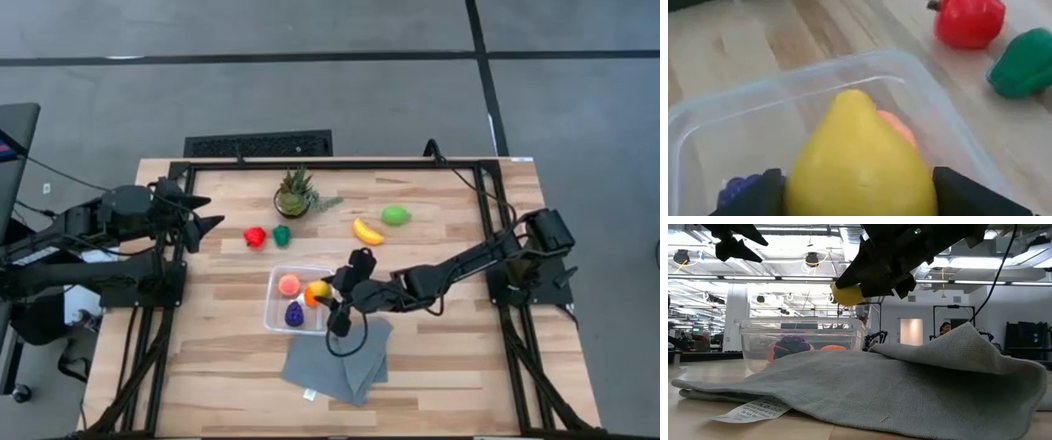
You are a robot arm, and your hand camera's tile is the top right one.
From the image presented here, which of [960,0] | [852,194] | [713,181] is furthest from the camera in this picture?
[960,0]

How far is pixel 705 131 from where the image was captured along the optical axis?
0.23 meters

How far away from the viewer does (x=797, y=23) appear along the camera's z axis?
395 millimetres

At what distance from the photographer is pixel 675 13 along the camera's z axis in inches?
16.69

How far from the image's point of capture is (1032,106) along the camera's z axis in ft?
0.99

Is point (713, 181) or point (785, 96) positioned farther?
point (713, 181)

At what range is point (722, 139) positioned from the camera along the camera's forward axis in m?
0.29

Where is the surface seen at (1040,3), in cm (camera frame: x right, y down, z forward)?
(18.0, -10.5, 39.4)

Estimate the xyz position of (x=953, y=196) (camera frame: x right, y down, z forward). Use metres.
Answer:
(0.022, 0.021, 0.091)

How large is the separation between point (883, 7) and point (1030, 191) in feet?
0.78

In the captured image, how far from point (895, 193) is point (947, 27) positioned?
0.26 m

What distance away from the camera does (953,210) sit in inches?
3.57

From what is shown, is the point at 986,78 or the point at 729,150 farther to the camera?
the point at 986,78

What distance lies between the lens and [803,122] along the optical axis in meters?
0.30

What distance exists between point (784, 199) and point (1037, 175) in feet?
0.71

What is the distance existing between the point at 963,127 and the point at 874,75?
0.240 feet

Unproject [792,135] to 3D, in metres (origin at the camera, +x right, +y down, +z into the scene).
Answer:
(-0.054, 0.021, 0.291)

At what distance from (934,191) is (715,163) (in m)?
0.22

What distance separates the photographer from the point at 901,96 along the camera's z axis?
314 mm

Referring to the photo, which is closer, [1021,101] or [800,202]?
[800,202]

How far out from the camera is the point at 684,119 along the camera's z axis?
22.1 cm

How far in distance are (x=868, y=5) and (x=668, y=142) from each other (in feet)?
0.88

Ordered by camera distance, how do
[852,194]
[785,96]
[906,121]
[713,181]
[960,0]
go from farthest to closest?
[960,0] > [906,121] > [713,181] > [785,96] > [852,194]
